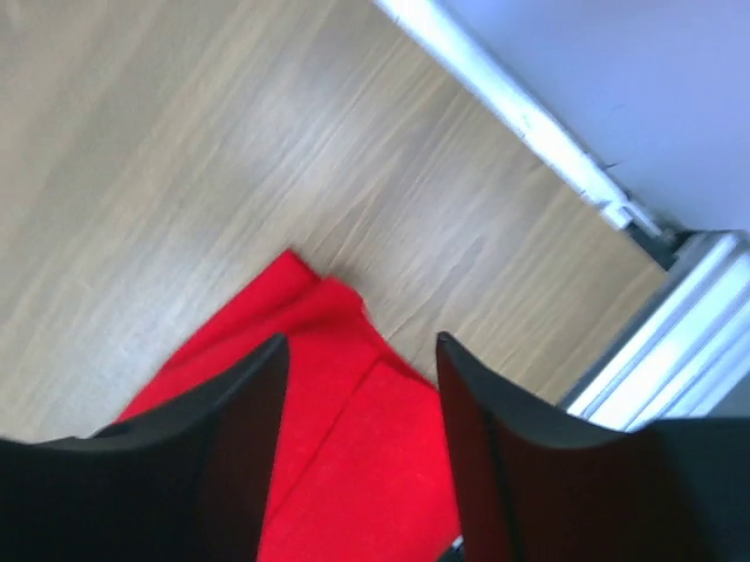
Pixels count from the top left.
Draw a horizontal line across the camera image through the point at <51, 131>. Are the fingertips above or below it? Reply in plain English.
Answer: In the camera image, the fingertips are below the point at <51, 131>.
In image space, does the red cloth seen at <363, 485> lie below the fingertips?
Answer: Yes.
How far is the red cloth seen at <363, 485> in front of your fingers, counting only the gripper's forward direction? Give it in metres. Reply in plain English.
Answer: The forward distance from the fingertips along the gripper's pointing direction to the red cloth seen at <363, 485> is 0.02 m.
